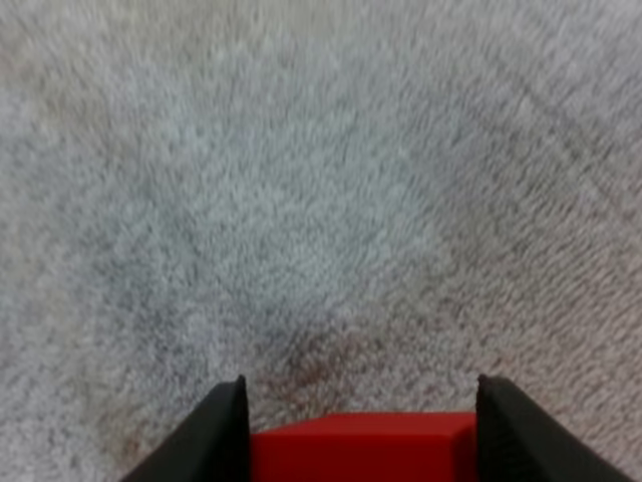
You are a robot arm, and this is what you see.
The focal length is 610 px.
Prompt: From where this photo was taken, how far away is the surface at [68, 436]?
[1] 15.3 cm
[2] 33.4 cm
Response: 1

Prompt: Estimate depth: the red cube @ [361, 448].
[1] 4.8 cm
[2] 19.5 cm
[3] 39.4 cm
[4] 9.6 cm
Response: 4

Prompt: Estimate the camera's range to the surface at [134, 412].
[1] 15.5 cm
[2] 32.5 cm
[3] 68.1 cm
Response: 1

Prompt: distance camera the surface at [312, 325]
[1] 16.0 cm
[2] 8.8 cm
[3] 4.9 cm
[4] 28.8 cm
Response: 1

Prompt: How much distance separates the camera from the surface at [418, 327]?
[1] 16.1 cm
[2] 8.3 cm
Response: 1

